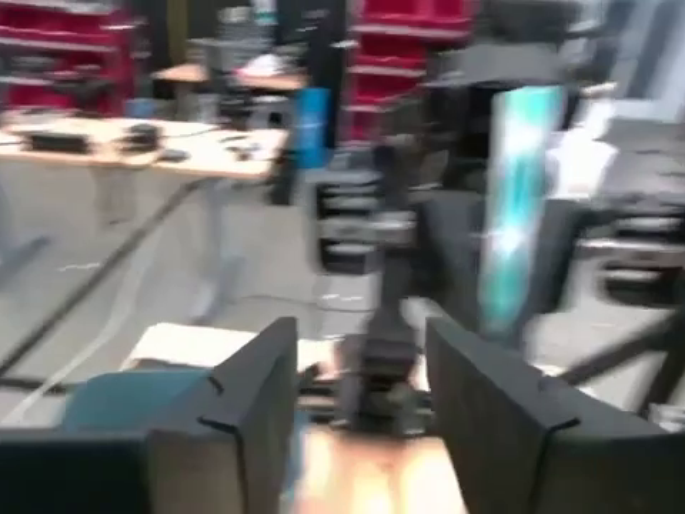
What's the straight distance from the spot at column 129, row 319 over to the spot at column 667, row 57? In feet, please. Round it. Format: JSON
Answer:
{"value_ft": 19}
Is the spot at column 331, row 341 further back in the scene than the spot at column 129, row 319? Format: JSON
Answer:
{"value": false}
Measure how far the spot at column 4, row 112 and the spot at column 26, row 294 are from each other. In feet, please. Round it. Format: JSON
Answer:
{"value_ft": 3}
